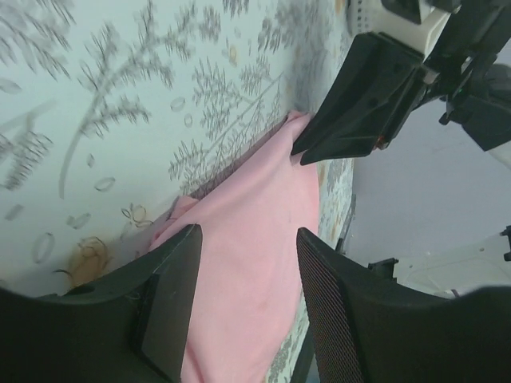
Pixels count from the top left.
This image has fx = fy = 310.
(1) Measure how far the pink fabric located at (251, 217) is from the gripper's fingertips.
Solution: 8.3 cm
